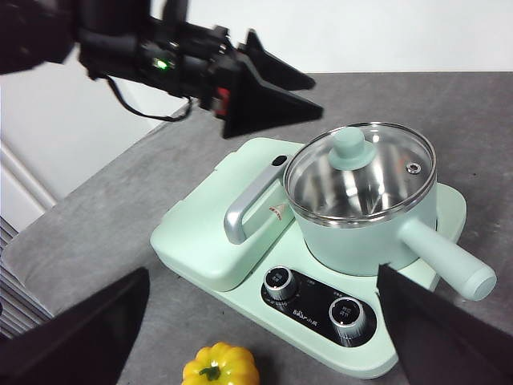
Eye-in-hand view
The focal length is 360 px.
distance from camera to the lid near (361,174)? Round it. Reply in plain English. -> From the viewpoint of this photo, the lid near (361,174) is 36 cm away.
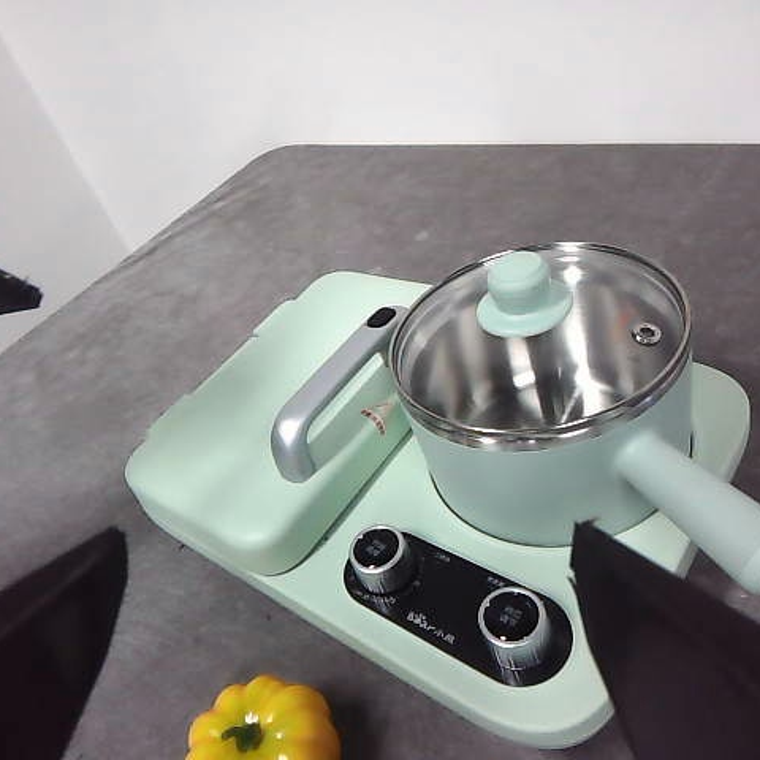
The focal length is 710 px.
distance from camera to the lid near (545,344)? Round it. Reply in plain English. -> From the viewpoint of this photo, the lid near (545,344) is 36 cm away.
